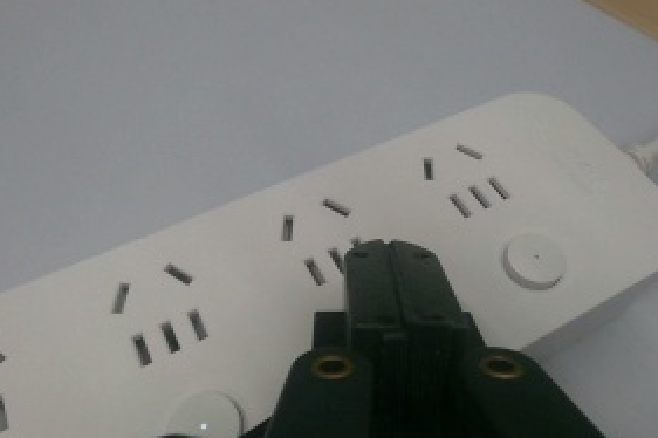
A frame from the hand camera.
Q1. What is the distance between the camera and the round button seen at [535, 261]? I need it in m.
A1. Approx. 0.123 meters

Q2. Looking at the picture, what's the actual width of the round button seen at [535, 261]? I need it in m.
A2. Approx. 0.014 meters

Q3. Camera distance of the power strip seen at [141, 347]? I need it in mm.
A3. Approx. 112 millimeters

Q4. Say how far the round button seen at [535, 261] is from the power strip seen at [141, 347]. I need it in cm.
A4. Approx. 9.4 centimeters

